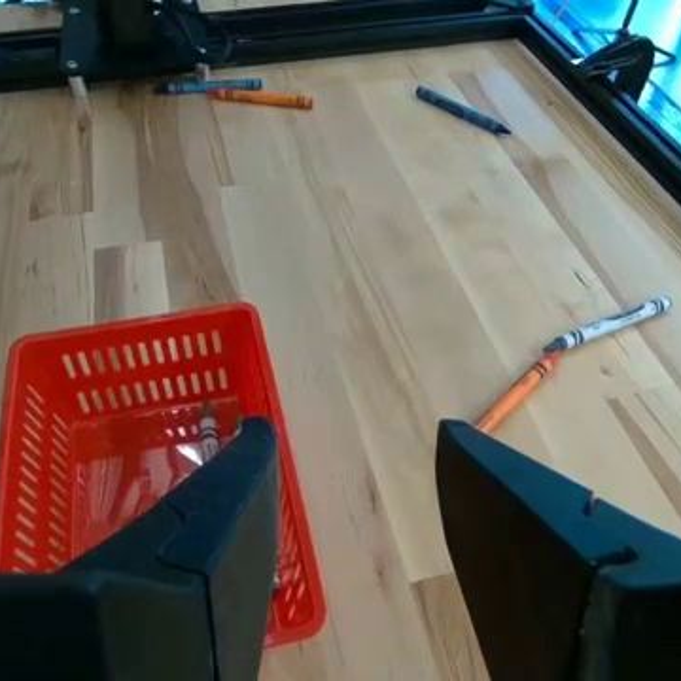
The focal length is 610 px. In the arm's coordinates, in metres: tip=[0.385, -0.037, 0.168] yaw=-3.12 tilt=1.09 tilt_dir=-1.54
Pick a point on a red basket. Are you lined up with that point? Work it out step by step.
Red basket: at (114, 381)
Where the gripper would land if it went straight down: below the picture
Error right in the picture ≈ -0.108 m
Error up in the picture ≈ 0.126 m
Picture right, in the arm's axes = (cos(yaw), sin(yaw)) = (cos(-3.12), sin(-3.12)) = (-1.000, -0.022)
Picture up, in the arm's axes = (-sin(yaw), cos(yaw)) = (0.022, -1.000)
Move = error right × picture right + error up × picture up = -0.108 × (-1.000, -0.022) + 0.126 × (0.022, -1.000) = (0.111, -0.124) m
New position = tip + move = (0.385, -0.037) + (0.111, -0.124) = (0.496, -0.161) m
Length of the move = √(0.111² + (-0.124)²) = 0.166 m
Lined up (within 0.02 m)? 0.166 ≥ 0.02, so no
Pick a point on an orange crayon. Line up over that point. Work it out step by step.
Orange crayon: at (521, 388)
Where the gripper would land if it went straight down: below the picture
Error right in the picture ≈ 0.100 m
Error up in the picture ≈ 0.141 m
Picture right, in the arm's axes = (cos(yaw), sin(yaw)) = (cos(-3.12), sin(-3.12)) = (-1.000, -0.022)
Picture up, in the arm's axes = (-sin(yaw), cos(yaw)) = (0.022, -1.000)
Move = error right × picture right + error up × picture up = 0.100 × (-1.000, -0.022) + 0.141 × (0.022, -1.000) = (-0.097, -0.143) m
New position = tip + move = (0.385, -0.037) + (-0.097, -0.143) = (0.288, -0.180) m
Length of the move = √((-0.097)² + (-0.143)²) = 0.173 m
Lined up already (within 0.02 m)? 0.173 ≥ 0.02, so no
